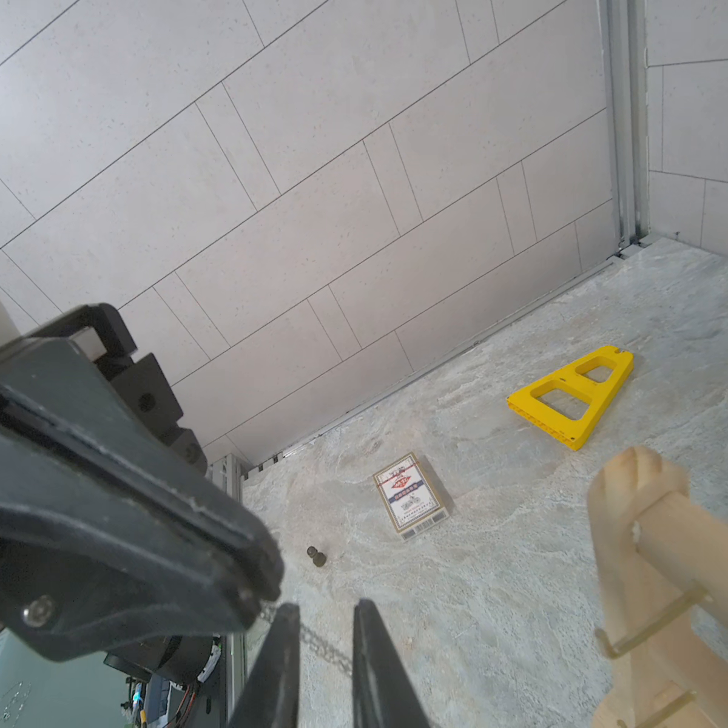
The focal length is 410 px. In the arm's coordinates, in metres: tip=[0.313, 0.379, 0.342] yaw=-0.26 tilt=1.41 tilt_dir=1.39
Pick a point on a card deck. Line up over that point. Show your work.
Card deck: pixel (412, 497)
Going straight down, the gripper lands at: (325, 618)
Offset right in the image: about -0.039 m (as if seen from straight overhead; perspective puts the point's pixel right of the landing spot)
Offset up in the image: about 0.263 m
Image right, in the arm's axes = (cos(yaw), sin(yaw)) = (cos(-0.26), sin(-0.26)) = (0.966, -0.257)
Image up, in the arm's axes = (-sin(yaw), cos(yaw)) = (0.257, 0.966)
Move = offset right * image right + offset up * image up = -0.039 * (0.966, -0.257) + 0.263 * (0.257, 0.966) = (0.030, 0.264) m
New position = tip + move = (0.313, 0.379) + (0.030, 0.264) = (0.343, 0.643) m
Distance to move = sqrt(0.030^2 + 0.264^2) = 0.266 m
Lined up before moving (within 0.02 m)? 0.266 >= 0.02, so no
